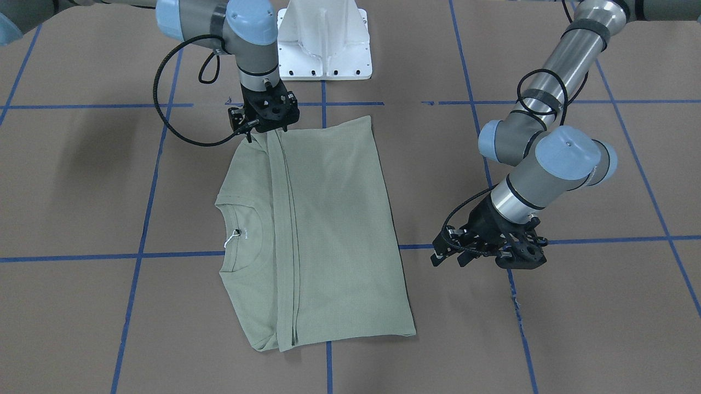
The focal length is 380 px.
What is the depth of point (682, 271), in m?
0.848
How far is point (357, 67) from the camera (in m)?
1.037
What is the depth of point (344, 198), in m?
0.876
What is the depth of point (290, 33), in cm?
103.0
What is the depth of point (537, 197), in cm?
55.5
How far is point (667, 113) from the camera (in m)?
1.039
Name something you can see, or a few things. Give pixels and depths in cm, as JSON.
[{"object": "olive green long-sleeve shirt", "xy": [311, 249], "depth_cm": 82.5}, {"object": "white shirt tag string", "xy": [233, 234], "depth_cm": 83.5}]
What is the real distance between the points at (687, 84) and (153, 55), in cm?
151.2
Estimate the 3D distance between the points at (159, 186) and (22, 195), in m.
0.295
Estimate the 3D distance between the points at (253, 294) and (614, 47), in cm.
123.6
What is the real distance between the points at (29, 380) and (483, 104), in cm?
116.7
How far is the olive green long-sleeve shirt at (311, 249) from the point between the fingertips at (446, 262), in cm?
28.7
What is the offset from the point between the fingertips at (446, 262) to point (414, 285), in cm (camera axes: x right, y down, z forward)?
-5.2, 6.0, 6.5
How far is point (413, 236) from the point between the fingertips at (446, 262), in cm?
12.8
